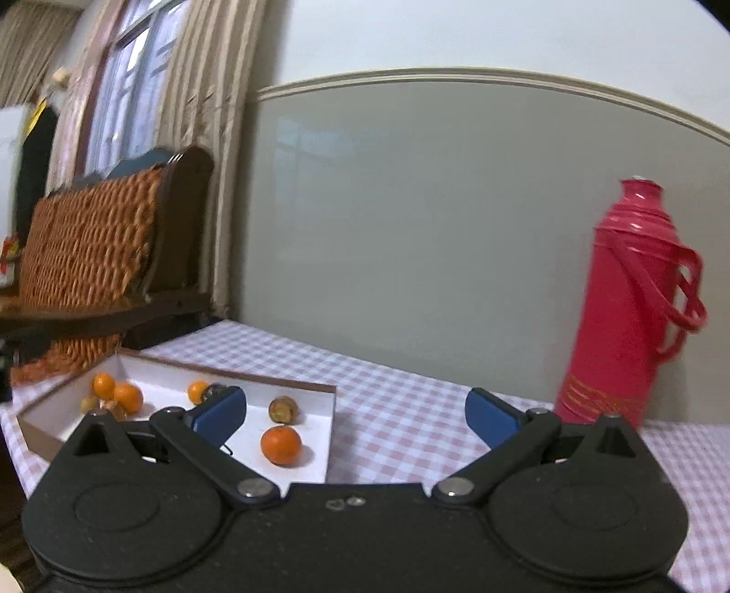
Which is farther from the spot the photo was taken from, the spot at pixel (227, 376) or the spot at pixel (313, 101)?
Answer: The spot at pixel (313, 101).
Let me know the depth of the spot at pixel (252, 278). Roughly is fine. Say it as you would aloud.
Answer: Seventy-five centimetres.
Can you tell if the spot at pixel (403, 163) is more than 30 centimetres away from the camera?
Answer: Yep.
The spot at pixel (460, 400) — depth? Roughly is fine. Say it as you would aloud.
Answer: Forty-eight centimetres.
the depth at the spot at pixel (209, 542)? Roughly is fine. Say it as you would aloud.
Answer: Four centimetres.
